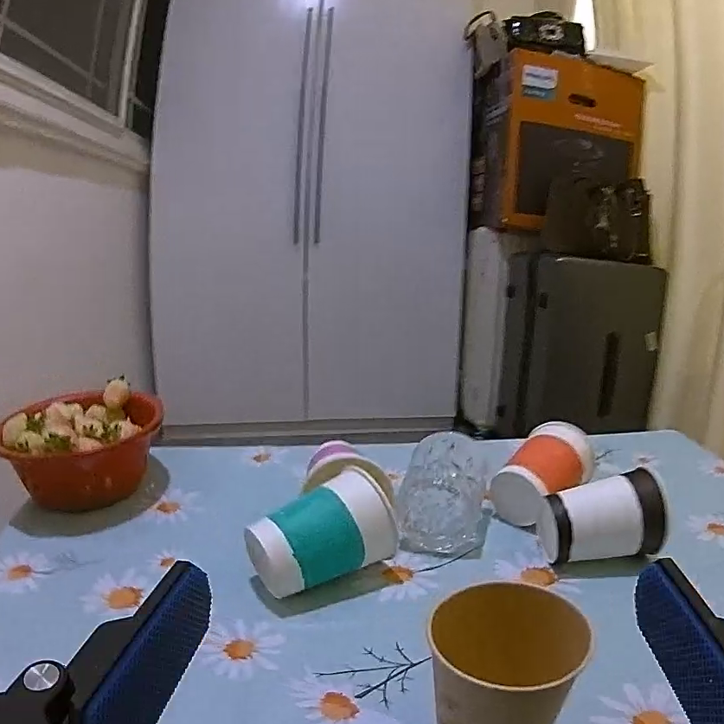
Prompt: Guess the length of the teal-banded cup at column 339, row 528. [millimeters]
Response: 103 millimeters

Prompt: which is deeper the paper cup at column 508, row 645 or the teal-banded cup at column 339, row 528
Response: The teal-banded cup

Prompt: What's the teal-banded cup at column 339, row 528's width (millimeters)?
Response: 60 millimeters

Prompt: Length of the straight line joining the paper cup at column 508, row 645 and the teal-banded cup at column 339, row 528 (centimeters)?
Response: 15 centimeters

